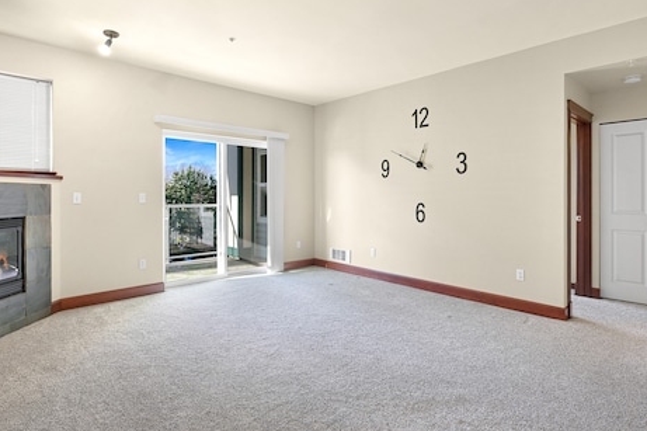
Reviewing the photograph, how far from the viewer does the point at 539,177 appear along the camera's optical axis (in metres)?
3.93

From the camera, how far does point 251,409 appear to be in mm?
2195

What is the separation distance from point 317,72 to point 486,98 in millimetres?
1916

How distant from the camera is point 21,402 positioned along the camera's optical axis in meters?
2.23

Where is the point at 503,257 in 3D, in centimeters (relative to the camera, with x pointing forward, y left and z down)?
(423, -188, 43)

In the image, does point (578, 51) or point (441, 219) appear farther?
point (441, 219)

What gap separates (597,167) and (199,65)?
4.66 m

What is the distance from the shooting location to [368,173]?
5637 mm

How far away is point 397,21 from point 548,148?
6.22 feet

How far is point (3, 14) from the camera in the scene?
3.10 meters

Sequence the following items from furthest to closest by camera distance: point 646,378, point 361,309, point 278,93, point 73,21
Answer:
point 278,93
point 361,309
point 73,21
point 646,378

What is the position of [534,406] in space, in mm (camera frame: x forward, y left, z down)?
(2273, -1163, 1053)

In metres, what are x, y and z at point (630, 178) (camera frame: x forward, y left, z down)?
(4.40, -3.33, -0.40)

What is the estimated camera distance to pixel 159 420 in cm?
207

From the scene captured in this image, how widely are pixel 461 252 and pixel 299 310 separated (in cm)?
197

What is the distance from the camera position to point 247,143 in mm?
5687

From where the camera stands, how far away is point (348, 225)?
5.95 metres

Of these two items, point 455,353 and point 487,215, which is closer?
point 455,353

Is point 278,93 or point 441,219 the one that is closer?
point 441,219

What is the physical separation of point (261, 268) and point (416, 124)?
302 cm

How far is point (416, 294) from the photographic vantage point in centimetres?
474

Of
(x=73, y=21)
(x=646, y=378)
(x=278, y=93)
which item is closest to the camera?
(x=646, y=378)

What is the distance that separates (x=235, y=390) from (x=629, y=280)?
14.5 ft
